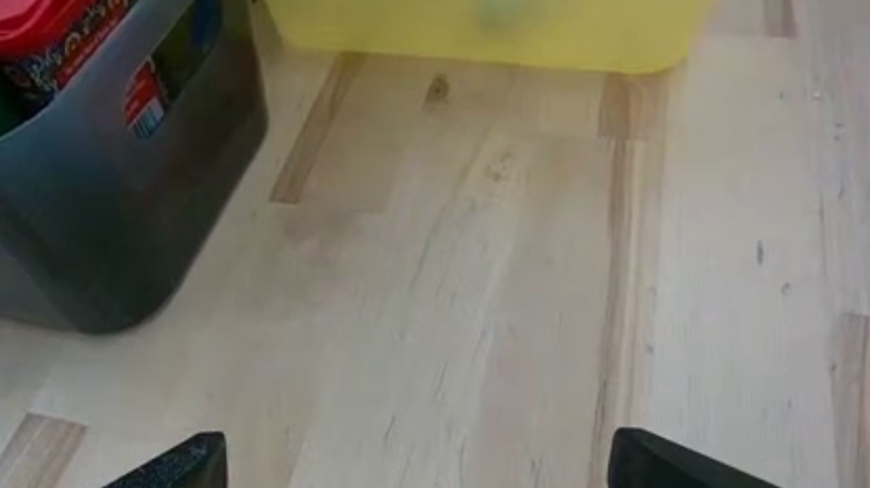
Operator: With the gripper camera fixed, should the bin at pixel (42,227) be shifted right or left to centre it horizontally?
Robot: Right.
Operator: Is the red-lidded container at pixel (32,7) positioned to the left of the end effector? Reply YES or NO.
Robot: YES.
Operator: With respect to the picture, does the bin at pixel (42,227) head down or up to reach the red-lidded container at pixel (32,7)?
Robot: Up.
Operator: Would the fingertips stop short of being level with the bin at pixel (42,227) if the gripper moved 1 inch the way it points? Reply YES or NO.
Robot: YES.
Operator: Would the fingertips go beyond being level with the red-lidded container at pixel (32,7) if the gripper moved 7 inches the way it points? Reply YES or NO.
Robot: YES.
